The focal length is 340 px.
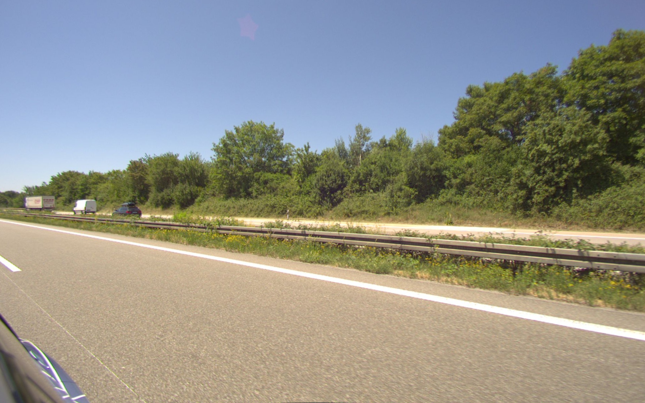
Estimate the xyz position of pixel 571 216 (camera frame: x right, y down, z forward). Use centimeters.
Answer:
(1770, 107, 2337)

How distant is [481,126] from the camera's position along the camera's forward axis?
3415 cm

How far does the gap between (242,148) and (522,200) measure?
38582mm

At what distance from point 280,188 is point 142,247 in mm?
34873

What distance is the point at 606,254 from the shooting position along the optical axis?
570 cm

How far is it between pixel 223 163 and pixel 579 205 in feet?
142

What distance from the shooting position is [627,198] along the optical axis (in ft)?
72.8

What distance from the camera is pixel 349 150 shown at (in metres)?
45.4

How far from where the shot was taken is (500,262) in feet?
24.9

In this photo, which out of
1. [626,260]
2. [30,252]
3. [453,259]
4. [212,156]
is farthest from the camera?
[212,156]

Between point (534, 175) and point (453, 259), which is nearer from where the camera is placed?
point (453, 259)

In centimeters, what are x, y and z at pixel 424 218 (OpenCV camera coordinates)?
(962, 161, 3005)

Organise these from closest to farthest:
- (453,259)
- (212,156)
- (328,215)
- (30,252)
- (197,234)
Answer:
1. (453,259)
2. (30,252)
3. (197,234)
4. (328,215)
5. (212,156)

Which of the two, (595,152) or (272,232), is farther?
(595,152)

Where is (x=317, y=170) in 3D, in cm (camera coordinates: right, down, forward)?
(4, -362, 4226)

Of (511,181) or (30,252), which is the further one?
(511,181)

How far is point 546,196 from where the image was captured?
24569mm

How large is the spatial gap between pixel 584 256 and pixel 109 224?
23.2m

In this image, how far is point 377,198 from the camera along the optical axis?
116 feet

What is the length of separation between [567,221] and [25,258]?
2913 cm

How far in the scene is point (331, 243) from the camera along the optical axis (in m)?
9.71

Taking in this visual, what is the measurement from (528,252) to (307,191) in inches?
1416

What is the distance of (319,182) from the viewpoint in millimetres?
38686
